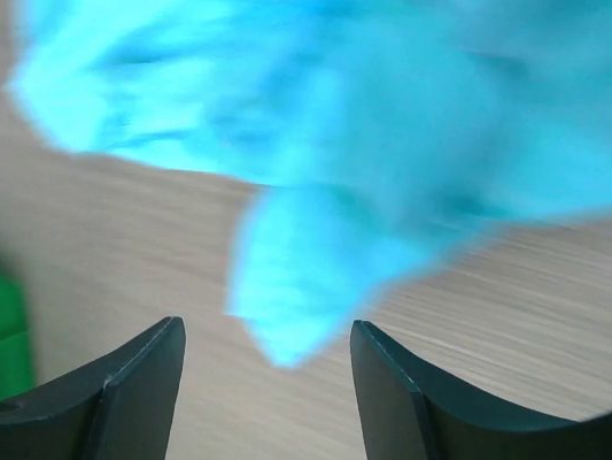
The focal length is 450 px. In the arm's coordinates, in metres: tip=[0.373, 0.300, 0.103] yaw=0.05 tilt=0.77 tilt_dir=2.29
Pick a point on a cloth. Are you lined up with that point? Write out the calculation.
Cloth: at (400, 127)
Going straight down, the gripper lands at: (347, 275)
Error right in the image ≈ 0.020 m
Error up in the image ≈ 0.066 m
Image right, in the arm's axes = (cos(yaw), sin(yaw)) = (cos(0.05), sin(0.05)) = (0.999, 0.050)
Image up, in the arm's axes = (-sin(yaw), cos(yaw)) = (-0.050, 0.999)
Move = error right · image right + error up · image up = 0.020 · (0.999, 0.050) + 0.066 · (-0.050, 0.999) = (0.017, 0.067) m
New position = tip + move = (0.373, 0.300) + (0.017, 0.067) = (0.390, 0.367) m
Length of the move = √(0.017² + 0.067²) = 0.069 m
Lined up (within 0.02 m)? 0.069 ≥ 0.02, so no
